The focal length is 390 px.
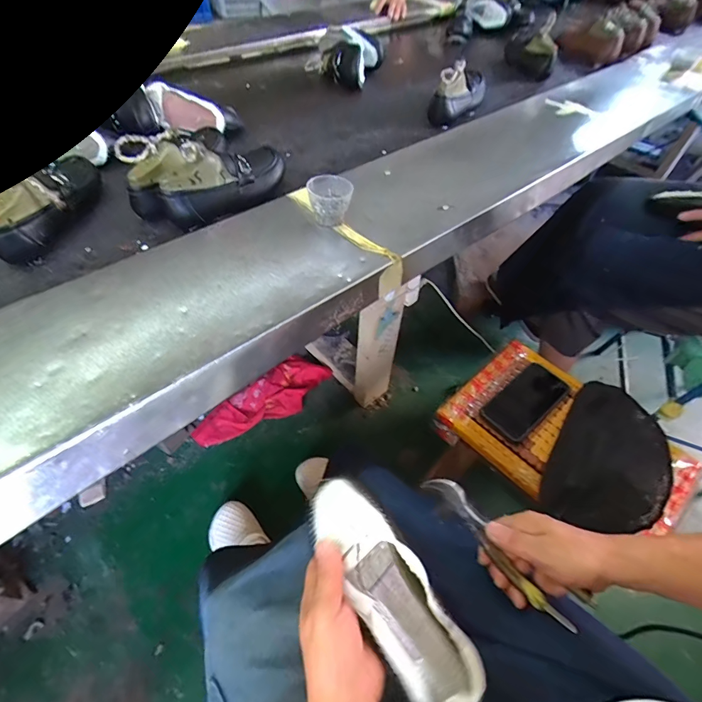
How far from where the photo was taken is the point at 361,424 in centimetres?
117.6

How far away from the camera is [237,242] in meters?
0.539

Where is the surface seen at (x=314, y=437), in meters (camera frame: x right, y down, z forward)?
(-0.106, 0.255, 1.147)

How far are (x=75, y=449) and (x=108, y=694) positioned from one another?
74.9 centimetres

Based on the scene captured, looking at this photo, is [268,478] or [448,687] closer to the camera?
[448,687]

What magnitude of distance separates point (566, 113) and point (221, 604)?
1.195 m

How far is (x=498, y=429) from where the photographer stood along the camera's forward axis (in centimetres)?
63.6

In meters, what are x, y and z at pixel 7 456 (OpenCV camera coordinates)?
(-0.305, 0.094, 0.349)

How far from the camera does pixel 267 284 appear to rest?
1.616ft

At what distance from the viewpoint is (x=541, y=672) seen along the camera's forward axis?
36.7cm

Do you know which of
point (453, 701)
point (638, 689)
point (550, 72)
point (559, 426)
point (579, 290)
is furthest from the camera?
point (550, 72)

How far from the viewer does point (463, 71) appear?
82.8 cm

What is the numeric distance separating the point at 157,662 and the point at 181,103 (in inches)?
44.28

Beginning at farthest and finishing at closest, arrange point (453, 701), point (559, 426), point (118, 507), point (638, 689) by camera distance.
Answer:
point (118, 507)
point (559, 426)
point (638, 689)
point (453, 701)

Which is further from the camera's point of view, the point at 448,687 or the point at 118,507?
the point at 118,507

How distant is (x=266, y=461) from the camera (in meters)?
1.075

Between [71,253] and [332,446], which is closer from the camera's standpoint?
[71,253]

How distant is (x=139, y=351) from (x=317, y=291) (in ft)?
0.691

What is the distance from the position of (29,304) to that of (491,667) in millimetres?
629

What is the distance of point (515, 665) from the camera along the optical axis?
375 mm

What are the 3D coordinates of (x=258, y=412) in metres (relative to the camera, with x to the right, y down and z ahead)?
(-0.273, 0.182, 1.153)

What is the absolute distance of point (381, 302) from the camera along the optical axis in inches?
32.93

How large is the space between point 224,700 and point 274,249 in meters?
0.504
